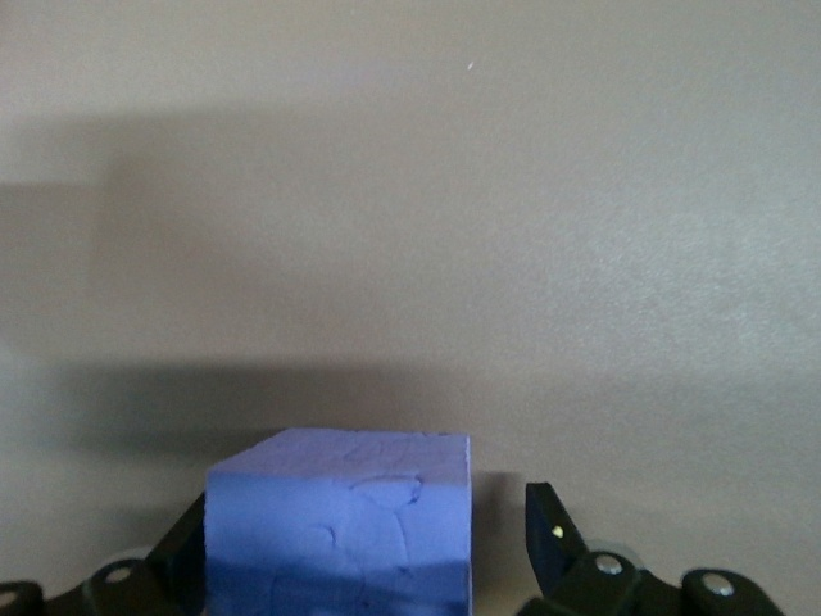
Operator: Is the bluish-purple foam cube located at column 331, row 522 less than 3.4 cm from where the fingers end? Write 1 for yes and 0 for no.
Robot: 0
